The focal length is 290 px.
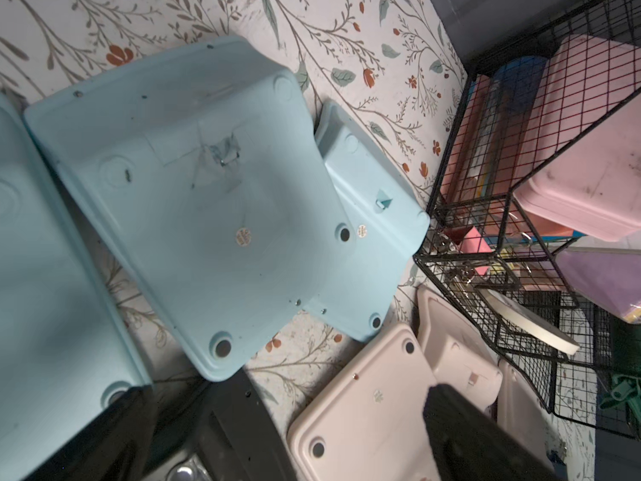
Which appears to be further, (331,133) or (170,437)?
(331,133)

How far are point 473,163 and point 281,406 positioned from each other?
0.940 ft

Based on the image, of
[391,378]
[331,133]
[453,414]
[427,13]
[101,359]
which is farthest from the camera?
[427,13]

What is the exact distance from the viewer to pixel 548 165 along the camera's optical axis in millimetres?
256

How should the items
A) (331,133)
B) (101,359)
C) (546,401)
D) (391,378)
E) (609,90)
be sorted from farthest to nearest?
(546,401), (609,90), (391,378), (331,133), (101,359)

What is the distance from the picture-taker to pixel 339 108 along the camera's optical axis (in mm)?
217

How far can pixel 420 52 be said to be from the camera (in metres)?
0.329

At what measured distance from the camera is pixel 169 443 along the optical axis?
0.115 meters

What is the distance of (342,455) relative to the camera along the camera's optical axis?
189 millimetres

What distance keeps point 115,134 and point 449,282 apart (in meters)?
0.314

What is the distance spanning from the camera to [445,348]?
9.94 inches

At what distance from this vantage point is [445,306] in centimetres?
30.5

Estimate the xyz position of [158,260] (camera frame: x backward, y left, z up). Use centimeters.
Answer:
(-11.5, 7.0, -0.8)

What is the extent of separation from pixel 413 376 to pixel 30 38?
28.6 centimetres

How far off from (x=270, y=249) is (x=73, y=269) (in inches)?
3.32

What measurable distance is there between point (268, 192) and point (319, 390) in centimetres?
13.7

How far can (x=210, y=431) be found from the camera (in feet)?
0.411

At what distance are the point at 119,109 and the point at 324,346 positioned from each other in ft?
0.591

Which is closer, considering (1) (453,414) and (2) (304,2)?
(1) (453,414)

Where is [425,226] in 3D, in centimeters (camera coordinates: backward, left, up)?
(-24.0, -8.1, 1.1)

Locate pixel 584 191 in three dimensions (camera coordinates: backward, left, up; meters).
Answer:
(-0.249, -0.201, 0.036)

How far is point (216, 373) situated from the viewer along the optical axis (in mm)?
133

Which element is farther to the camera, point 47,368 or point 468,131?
point 468,131
